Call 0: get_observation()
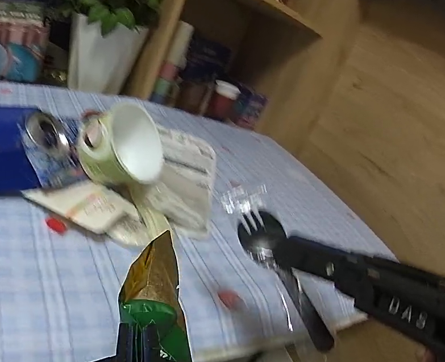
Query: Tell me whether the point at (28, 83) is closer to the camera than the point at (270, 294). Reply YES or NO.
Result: NO
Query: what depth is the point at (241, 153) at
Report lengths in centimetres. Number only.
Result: 74.3
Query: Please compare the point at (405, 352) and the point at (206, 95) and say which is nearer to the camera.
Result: point at (405, 352)
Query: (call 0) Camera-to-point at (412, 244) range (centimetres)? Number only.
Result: 76.1
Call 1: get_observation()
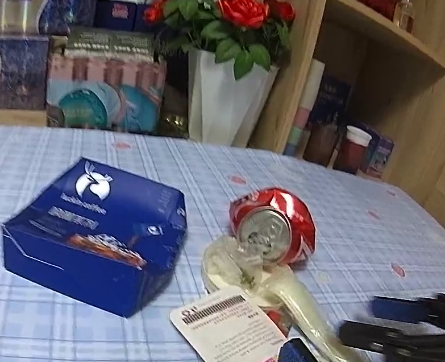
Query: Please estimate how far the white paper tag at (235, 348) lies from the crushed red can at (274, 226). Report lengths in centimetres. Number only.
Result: 12.7
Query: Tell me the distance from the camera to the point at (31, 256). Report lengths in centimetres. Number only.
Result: 22.7
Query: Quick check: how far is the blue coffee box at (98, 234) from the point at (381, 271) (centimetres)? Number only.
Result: 35.6
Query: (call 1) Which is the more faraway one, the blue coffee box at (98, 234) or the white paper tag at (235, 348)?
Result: blue coffee box
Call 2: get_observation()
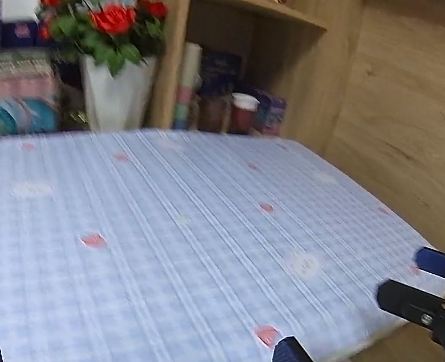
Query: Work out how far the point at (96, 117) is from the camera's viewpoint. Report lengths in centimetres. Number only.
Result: 75.0
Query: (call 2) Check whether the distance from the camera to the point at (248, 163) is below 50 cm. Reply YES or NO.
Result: NO
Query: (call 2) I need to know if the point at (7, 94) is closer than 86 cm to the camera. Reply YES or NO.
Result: YES
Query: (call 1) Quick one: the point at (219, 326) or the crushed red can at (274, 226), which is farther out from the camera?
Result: crushed red can at (274, 226)
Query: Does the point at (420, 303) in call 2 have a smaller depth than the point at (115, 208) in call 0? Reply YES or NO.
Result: YES
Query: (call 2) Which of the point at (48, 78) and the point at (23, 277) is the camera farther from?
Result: point at (48, 78)
